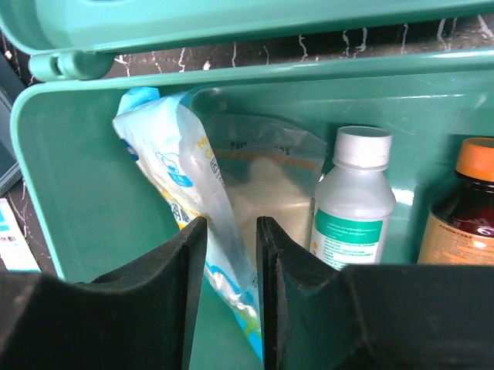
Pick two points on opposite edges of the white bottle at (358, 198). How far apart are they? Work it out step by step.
True size ≈ 4.3 cm
Edges: (315, 194), (395, 202)
Size in pixels = √((395 − 315)² + (202 − 194)²) = 80 px
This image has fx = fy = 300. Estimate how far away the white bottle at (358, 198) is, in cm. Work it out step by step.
Depth = focal length × true size ÷ size in pixels = 300 × 4.3 ÷ 80 = 16.1 cm
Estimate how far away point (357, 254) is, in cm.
16.9
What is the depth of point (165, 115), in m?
0.119
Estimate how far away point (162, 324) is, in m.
0.067
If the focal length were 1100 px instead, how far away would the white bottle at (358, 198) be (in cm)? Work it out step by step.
Depth = focal length × true size ÷ size in pixels = 1100 × 4.3 ÷ 80 = 59.1 cm
